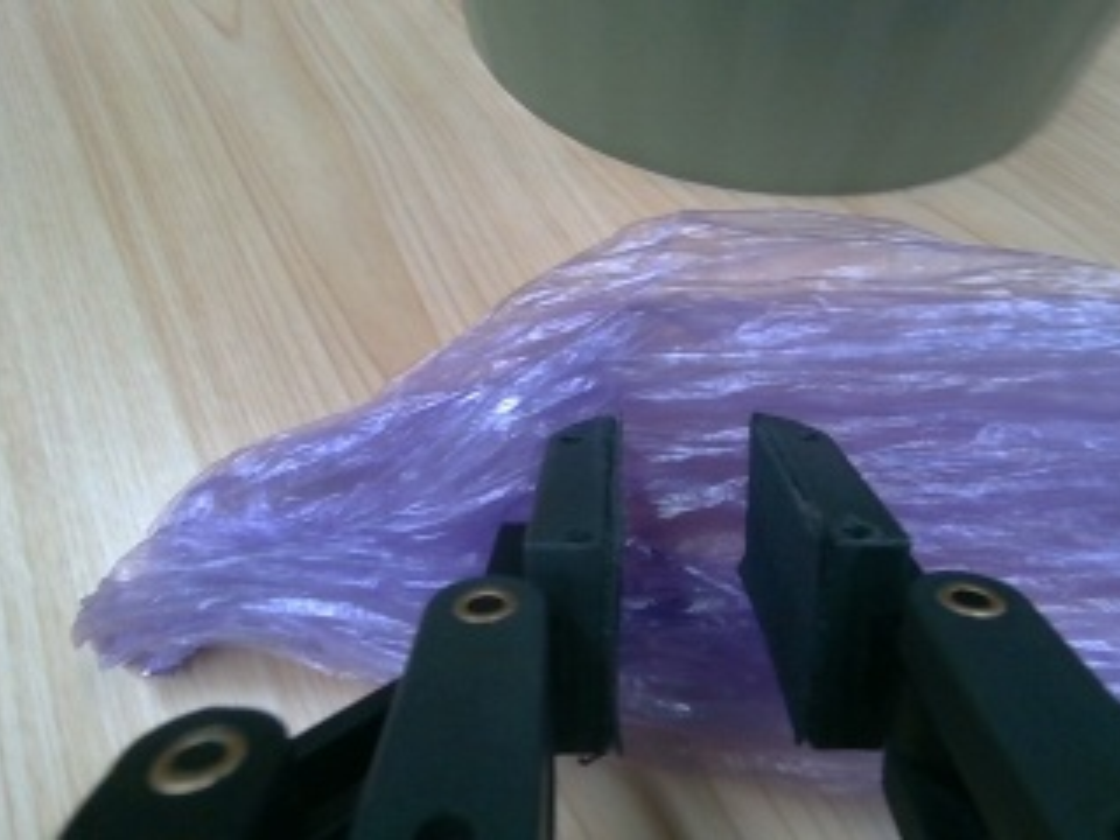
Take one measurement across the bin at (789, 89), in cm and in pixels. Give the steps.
Real span: about 12.4 cm
Opposite edges: (519, 98), (1065, 98)
Span in pixels = 1065 - 519 = 546 px
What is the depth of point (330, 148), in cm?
16.9
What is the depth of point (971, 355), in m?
0.121
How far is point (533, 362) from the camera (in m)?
0.118
